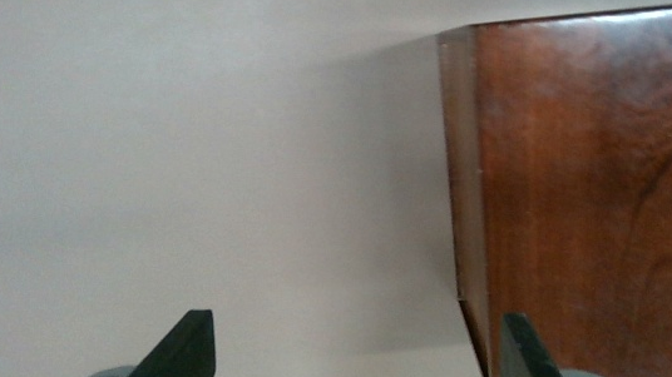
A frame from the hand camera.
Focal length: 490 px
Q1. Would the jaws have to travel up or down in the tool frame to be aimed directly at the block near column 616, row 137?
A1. Up.

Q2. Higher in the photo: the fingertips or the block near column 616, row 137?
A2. The block near column 616, row 137.

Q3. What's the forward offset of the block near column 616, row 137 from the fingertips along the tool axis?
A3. 22.4 cm.

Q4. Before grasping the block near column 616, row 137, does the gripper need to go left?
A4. No.

